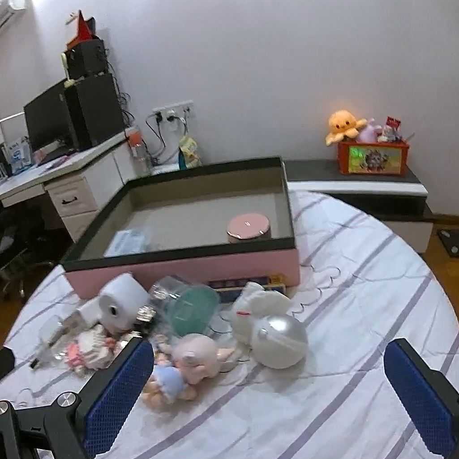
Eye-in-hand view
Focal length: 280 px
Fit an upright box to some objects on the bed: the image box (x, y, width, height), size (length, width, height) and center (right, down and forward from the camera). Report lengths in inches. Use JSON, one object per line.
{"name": "silver ball", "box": [251, 315, 57, 54], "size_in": [1.6, 1.2, 1.5], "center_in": [1.5, 3.5, 7.6]}

